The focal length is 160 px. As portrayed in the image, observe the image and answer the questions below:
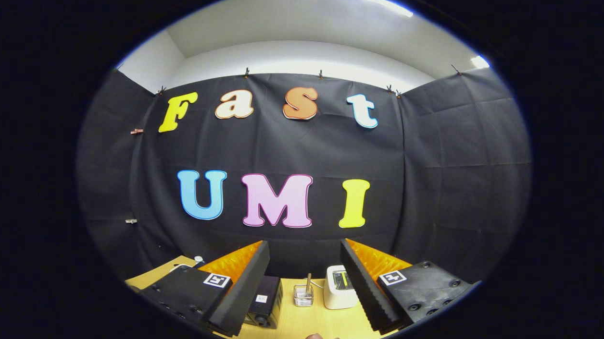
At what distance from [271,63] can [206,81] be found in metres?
0.52

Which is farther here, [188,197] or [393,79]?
[393,79]

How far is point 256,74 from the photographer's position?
0.85 meters

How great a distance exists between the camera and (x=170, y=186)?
28.75 inches

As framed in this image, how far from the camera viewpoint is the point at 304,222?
2.643 ft

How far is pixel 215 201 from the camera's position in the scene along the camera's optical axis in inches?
30.11

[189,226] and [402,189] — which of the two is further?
[402,189]

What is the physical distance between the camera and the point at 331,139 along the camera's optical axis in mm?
866

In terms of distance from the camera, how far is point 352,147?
87.7cm

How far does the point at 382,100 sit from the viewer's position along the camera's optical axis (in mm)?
949

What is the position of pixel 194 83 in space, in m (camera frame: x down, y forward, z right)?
(-0.758, 0.799, -0.821)

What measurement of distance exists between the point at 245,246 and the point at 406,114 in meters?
1.46

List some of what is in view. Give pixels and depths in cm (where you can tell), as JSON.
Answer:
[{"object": "tabletop", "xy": [302, 322]}, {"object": "dark box", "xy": [266, 301]}, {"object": "small clear glass", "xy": [303, 295]}, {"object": "white appliance", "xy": [340, 286], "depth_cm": 37.1}]

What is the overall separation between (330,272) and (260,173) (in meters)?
0.64

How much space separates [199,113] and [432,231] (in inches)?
65.37

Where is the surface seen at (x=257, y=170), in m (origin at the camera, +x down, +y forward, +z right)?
(0.003, 0.808, -0.237)

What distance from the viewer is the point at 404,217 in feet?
2.73
